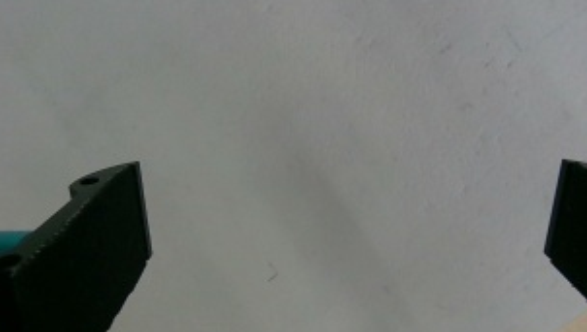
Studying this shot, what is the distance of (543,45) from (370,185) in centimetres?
9.9

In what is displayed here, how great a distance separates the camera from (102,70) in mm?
182

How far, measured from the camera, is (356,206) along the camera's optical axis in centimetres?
19.1

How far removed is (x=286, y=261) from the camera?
0.19m

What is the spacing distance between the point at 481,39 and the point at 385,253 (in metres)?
0.10

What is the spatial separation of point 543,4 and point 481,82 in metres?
0.04

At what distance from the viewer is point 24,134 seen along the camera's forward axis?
185mm

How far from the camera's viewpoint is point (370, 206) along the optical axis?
0.19 meters

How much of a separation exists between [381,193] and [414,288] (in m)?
0.05

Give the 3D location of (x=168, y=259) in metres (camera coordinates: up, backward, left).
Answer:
(-0.042, -0.193, 0.056)

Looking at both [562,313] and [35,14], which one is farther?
[562,313]

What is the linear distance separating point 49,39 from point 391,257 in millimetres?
178

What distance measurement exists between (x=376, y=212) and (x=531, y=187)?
0.07 m

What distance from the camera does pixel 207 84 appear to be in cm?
18.3

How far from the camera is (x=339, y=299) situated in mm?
197

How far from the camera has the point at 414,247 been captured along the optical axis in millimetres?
194

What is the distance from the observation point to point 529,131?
0.19 meters

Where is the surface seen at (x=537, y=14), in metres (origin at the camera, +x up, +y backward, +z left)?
(0.067, -0.181, -0.108)

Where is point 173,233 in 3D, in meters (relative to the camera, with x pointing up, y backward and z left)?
(-0.030, -0.192, 0.054)
